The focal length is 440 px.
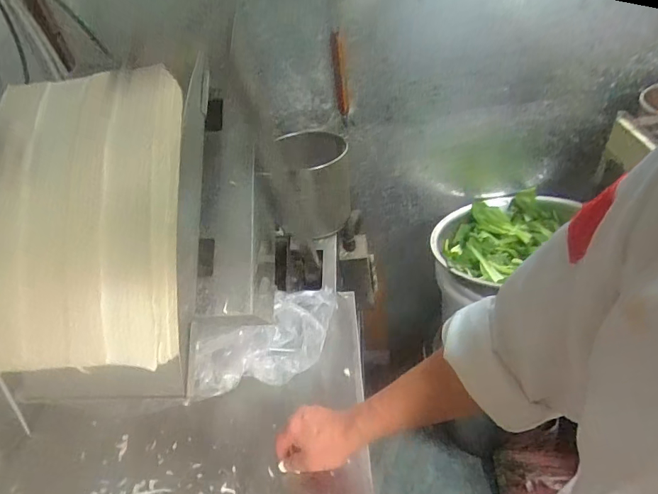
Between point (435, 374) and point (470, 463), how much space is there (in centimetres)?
94.7

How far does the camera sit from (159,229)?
45.9cm

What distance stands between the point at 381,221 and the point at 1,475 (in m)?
0.857

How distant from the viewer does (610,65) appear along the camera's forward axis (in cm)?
82.0

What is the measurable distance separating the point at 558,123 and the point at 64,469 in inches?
42.60

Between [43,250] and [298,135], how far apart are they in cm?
62.0

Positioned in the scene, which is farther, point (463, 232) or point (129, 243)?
point (463, 232)

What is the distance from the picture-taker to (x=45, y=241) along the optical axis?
1.422 ft

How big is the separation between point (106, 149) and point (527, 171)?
2.790 feet

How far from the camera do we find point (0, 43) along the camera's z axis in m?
0.670

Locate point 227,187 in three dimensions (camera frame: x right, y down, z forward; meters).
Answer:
(-0.134, -0.078, 0.567)

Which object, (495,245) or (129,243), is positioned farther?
(495,245)

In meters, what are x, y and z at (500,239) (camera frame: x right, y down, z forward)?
(0.366, -0.016, 0.969)

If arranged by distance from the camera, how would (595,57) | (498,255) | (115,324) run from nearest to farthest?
1. (115,324)
2. (595,57)
3. (498,255)

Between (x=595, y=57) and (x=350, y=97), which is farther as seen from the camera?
(x=350, y=97)

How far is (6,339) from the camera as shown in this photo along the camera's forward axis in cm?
41.4

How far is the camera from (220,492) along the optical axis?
20.92 inches

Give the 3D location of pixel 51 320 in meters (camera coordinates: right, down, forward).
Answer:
(-0.279, 0.074, 0.419)

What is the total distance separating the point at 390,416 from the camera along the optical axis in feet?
1.552

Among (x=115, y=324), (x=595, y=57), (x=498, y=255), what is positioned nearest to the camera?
(x=115, y=324)

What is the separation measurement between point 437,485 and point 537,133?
94.2cm

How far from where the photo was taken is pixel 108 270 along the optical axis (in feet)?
1.387

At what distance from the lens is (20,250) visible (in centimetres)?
43.0
